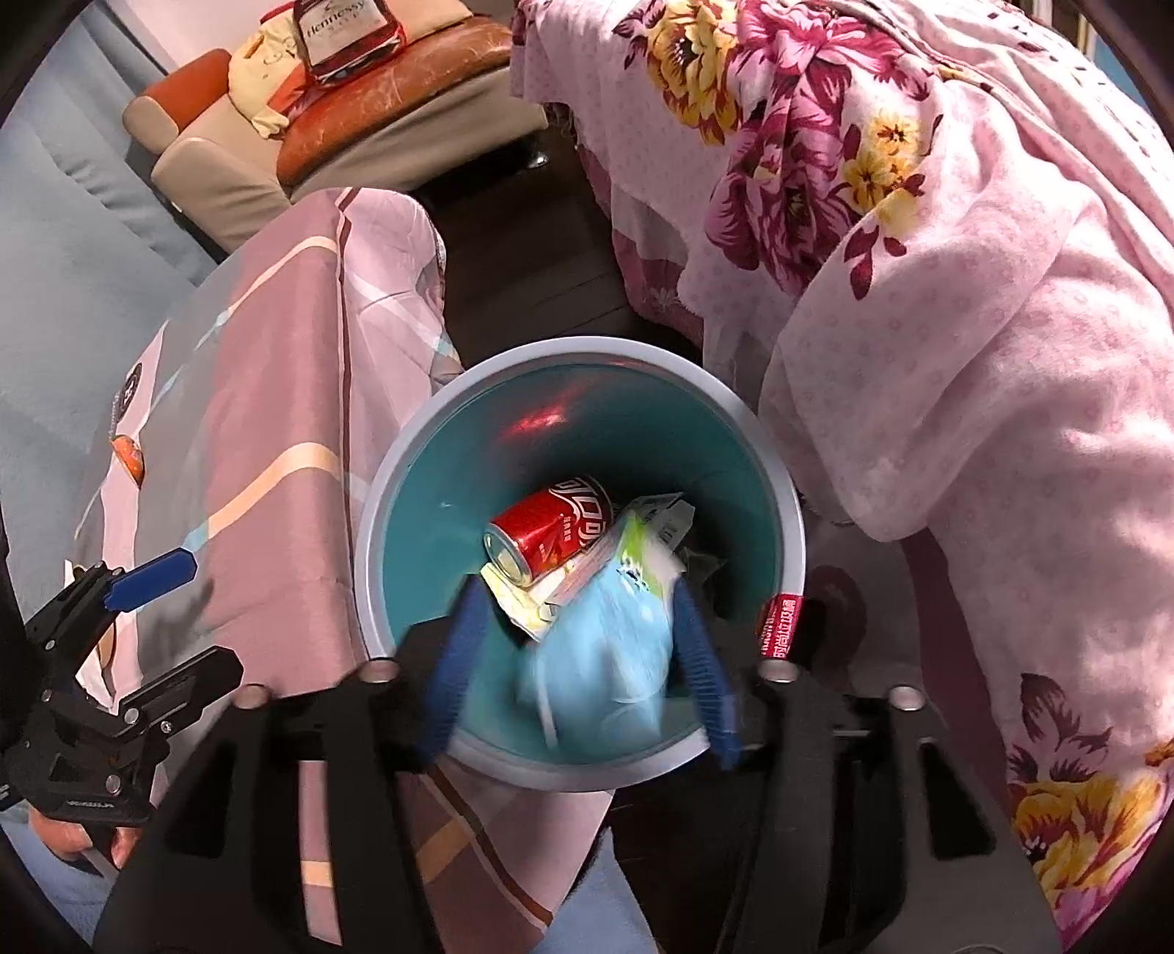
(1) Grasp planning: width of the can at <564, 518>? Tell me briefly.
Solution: Best guess: 56 mm.
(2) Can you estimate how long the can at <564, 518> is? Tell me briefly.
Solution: Roughly 102 mm at its longest.
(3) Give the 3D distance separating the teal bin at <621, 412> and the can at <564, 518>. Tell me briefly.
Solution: Around 100 mm.
